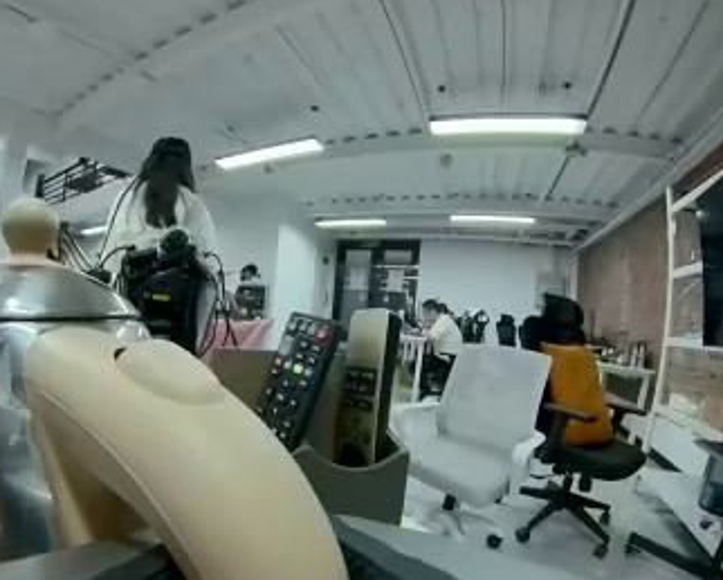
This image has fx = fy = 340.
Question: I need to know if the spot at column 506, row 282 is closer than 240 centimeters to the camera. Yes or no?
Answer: no

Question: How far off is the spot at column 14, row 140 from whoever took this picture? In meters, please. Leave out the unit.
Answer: 2.192

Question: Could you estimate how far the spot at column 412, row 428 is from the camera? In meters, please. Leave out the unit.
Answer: 1.496

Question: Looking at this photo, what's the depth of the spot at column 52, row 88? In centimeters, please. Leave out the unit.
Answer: 218.4

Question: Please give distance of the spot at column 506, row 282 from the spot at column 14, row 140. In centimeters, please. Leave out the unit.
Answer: 650.3

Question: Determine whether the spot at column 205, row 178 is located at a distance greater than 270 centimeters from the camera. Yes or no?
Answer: yes

